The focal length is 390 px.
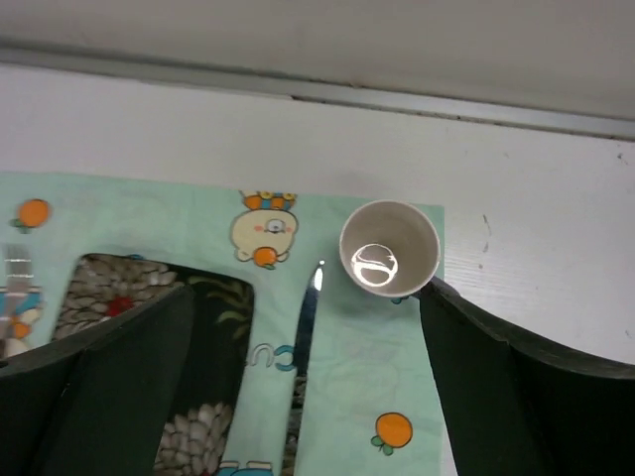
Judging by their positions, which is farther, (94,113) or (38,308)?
(94,113)

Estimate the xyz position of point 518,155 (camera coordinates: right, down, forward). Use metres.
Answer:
(0.231, -0.099, 0.451)

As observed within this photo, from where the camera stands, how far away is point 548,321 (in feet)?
1.33

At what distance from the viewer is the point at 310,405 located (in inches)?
15.14

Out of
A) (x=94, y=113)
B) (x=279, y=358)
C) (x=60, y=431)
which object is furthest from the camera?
(x=94, y=113)

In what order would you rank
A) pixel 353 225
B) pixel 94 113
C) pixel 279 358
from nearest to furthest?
pixel 353 225, pixel 279 358, pixel 94 113

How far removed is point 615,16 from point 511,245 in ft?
0.75

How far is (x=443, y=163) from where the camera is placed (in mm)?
449

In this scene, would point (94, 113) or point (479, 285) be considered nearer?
point (479, 285)

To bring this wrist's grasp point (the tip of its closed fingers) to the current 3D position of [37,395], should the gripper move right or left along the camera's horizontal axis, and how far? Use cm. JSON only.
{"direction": "left", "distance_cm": 4.4}

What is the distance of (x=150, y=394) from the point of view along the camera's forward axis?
11.0 centimetres

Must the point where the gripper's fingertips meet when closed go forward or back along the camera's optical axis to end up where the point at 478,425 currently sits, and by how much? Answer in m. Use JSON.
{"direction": "back", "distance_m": 0.054}

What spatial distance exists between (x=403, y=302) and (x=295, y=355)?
12.4 centimetres

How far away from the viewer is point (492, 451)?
0.288 ft

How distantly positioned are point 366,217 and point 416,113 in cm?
19.1

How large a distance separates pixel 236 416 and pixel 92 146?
345 millimetres

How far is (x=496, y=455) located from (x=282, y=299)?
333 millimetres

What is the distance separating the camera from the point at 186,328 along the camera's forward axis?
0.14m

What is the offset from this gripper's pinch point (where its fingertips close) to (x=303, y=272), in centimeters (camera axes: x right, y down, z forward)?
(-1.2, 1.4, 26.7)

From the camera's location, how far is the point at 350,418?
15.01 inches

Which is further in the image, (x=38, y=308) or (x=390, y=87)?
(x=390, y=87)

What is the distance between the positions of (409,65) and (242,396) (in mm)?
402

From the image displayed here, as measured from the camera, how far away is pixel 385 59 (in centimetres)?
44.4

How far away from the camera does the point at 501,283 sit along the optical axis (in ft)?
1.36

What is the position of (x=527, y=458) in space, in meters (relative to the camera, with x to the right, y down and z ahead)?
(0.039, 0.041, 0.073)

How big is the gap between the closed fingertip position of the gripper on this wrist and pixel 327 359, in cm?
26.6

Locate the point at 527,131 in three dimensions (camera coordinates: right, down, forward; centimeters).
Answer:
(24.6, -12.9, 45.9)
